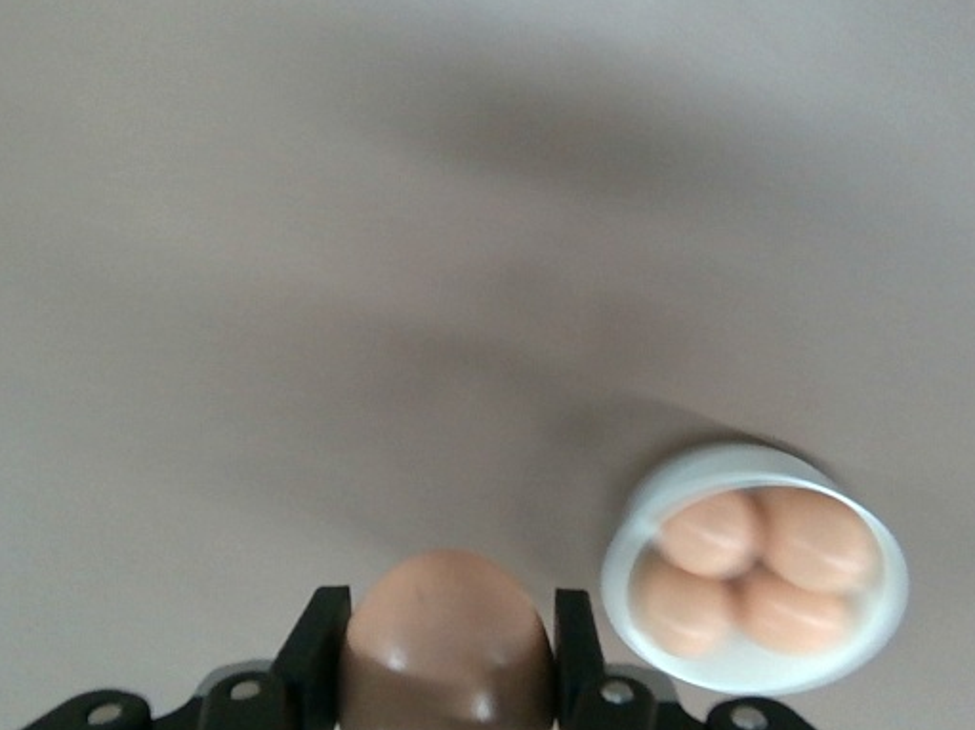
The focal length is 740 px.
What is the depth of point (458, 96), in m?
0.289
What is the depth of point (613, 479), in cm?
35.1
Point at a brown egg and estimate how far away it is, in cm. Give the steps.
Location: (819, 547)
Endpoints: (766, 540), (874, 540)
Size in pixels = 874 - 766 = 108 px
Real size ≈ 4.2 cm
Depth = focal length * real size / size in pixels = 740 * 4.2 / 108 = 28.8 cm
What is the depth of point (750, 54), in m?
0.272
